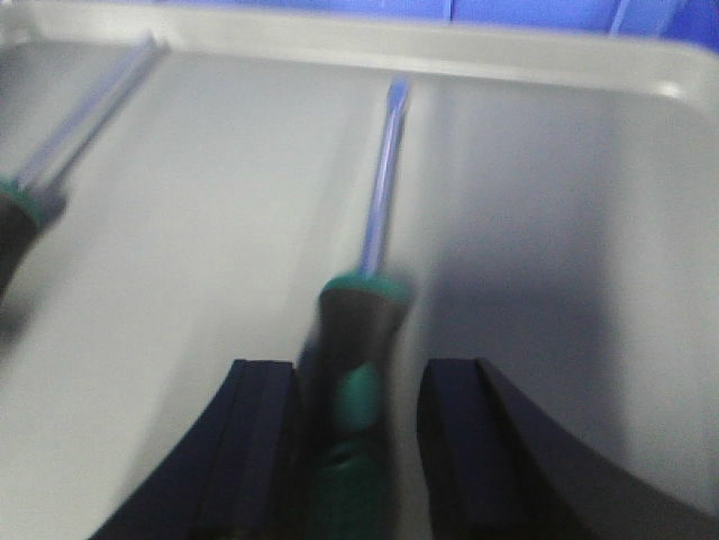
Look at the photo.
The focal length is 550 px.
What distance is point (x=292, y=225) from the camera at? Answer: ~20.3 cm
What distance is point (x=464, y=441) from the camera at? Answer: ~9.1 cm
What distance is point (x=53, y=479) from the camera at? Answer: ~15.7 cm
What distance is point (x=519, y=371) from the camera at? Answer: ~17.0 cm
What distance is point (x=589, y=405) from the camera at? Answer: ~16.3 cm
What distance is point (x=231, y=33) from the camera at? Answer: ~25.7 cm
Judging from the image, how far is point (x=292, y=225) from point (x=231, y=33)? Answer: ~11.1 cm
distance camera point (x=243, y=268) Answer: ~19.3 cm
